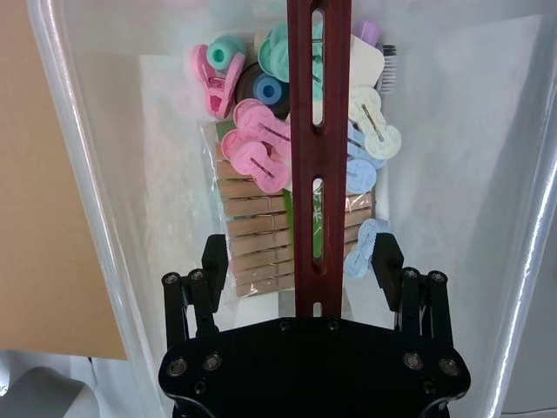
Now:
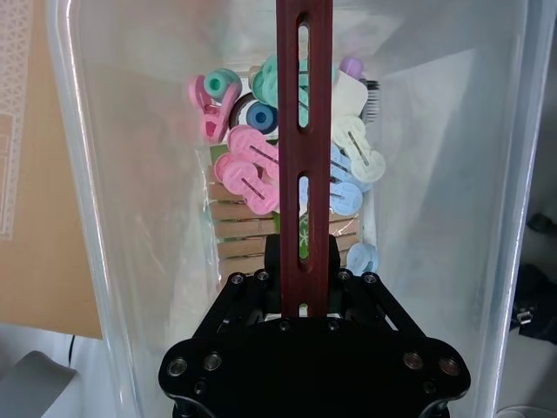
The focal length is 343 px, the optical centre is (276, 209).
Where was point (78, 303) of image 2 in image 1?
[57, 321]
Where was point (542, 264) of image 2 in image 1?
out of view
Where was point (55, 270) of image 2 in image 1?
[19, 287]
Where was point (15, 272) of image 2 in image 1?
out of view
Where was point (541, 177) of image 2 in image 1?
out of view
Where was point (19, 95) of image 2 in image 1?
out of view
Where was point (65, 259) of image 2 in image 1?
[26, 273]
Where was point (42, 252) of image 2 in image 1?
out of view
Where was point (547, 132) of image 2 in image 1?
out of view
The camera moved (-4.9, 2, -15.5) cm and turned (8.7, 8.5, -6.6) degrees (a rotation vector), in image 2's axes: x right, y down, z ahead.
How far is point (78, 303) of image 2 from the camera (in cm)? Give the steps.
In image 1: (57, 321)
Lens distortion: small
Without the rotation = (57, 321) rotated by (-8.7, -8.5, 6.6) degrees = (-58, 366)
Disparity in x = -58 - 78 = -136 px
Pixels from centre = -58 - 276 = -334 px
Depth = (focal length * move right - pixels from centre * move ahead) / disparity = (343 * (-4.9) - (-334) * (-15.5)) / (-136) = (-1680.7 - 5177) / (-136) = -6857.7 / (-136) = 50.4 cm
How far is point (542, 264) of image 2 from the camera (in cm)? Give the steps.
In image 1: out of view, so can't triangulate
Estimated depth: about 109.9 cm
